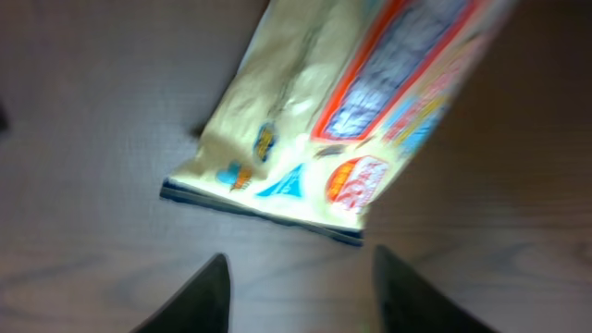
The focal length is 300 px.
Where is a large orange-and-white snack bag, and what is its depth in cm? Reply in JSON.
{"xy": [356, 66], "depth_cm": 12.2}
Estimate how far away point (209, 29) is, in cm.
15.7
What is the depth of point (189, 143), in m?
0.18
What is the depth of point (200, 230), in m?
0.22
